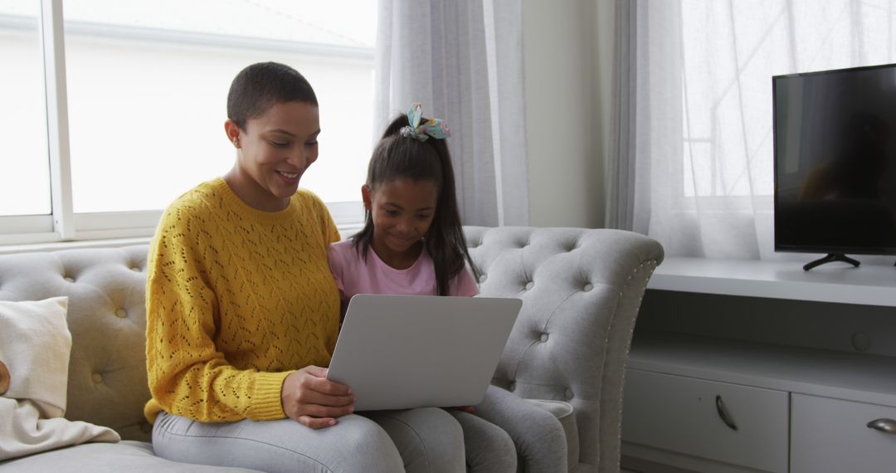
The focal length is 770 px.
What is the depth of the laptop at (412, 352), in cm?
118.0
